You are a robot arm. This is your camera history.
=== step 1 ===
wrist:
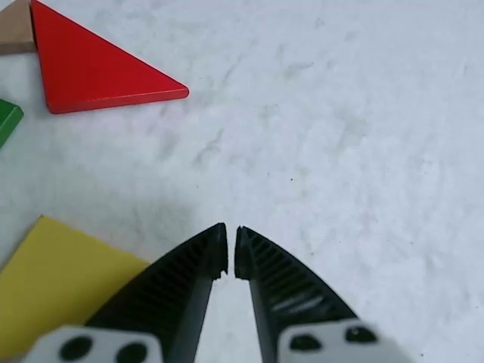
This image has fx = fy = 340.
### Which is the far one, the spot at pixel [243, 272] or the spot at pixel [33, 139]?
the spot at pixel [33, 139]

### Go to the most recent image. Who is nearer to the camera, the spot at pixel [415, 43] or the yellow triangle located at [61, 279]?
the yellow triangle located at [61, 279]

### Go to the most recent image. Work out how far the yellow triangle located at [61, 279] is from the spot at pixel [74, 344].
0.074 m

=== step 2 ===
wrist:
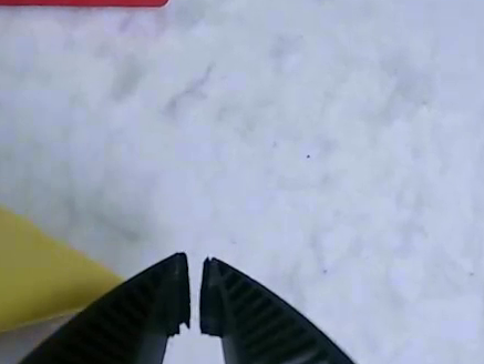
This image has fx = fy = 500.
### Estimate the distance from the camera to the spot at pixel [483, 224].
0.197 m

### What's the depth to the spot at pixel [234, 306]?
0.110 m

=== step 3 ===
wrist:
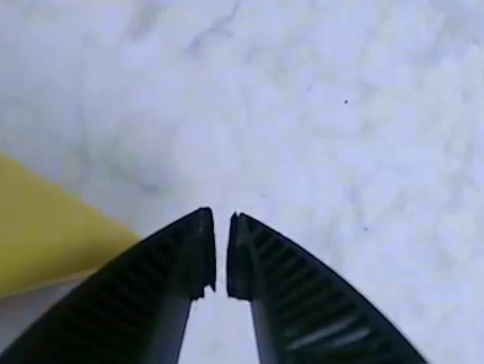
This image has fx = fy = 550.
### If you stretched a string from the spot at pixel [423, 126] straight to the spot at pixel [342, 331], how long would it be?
0.106 m

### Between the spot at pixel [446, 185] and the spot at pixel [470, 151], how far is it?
0.016 m

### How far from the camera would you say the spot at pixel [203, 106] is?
0.162 m

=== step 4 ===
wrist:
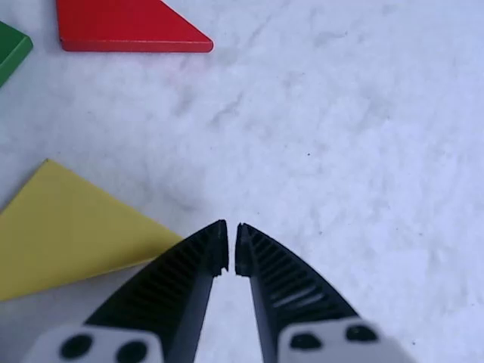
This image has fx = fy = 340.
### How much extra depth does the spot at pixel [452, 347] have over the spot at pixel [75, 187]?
0.040 m

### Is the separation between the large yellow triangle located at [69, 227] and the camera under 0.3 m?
yes

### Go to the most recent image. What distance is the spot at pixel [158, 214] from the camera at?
0.149 m

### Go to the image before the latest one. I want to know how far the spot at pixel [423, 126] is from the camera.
0.182 m

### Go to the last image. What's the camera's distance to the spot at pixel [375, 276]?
0.172 m

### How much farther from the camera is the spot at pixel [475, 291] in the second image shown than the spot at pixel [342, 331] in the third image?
0.092 m

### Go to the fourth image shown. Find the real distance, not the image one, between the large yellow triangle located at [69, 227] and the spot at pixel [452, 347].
0.191 m

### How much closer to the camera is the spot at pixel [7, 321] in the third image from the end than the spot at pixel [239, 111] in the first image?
0.062 m

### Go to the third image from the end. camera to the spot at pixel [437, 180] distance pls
0.196 m

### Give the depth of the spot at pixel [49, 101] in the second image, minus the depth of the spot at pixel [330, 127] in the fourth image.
-0.032 m

